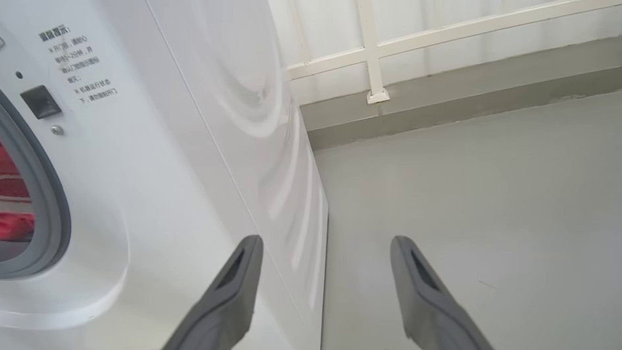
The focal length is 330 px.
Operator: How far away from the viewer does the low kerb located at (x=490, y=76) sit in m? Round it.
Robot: ~1.05 metres
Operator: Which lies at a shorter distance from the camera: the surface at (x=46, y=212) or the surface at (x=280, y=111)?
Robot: the surface at (x=46, y=212)
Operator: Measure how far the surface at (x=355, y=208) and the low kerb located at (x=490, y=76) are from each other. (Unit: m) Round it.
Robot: ~0.65 metres
